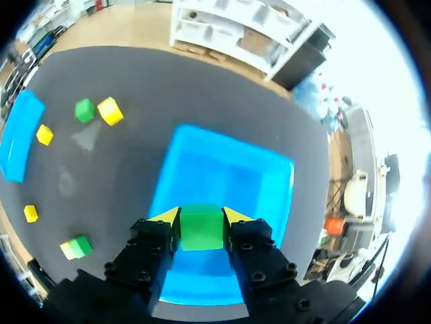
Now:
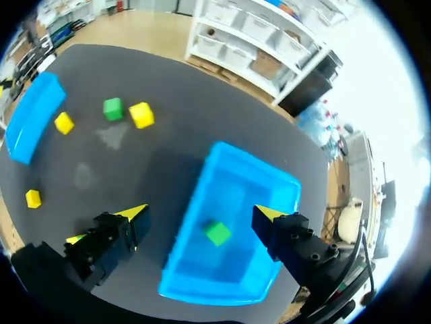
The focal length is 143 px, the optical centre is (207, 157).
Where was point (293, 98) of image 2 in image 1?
[287, 72]
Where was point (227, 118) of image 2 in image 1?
[203, 97]
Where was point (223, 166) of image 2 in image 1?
[198, 152]
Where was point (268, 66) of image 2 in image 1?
[257, 42]
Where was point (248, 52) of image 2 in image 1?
[234, 30]
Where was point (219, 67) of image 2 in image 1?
[206, 49]
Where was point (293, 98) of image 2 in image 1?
[286, 72]
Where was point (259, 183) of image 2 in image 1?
[245, 167]
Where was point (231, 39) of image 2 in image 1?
[216, 19]
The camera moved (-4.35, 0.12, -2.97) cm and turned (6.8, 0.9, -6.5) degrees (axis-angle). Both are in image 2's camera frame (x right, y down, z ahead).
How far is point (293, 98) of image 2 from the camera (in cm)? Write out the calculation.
In image 1: (286, 72)
Lens distortion: too large to triangulate
Estimated depth ≈ 124.4 cm
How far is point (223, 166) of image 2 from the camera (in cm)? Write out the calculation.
In image 1: (198, 152)
Lens distortion: small
With the camera's turn undone = (198, 152) rotated by (-6.8, -0.9, 6.5) degrees = (195, 168)
Shift in x = 195 - 223 = -28 px
Pixels from centre = 195 - 207 = -12 px
Depth = (focal length * move right - pixels from centre * move ahead) / shift = (143 * (-4.35) - (-12) * (-2.97)) / (-28) = (-622.05 - 35.64) / (-28) = -657.69 / (-28) = 23.5 cm
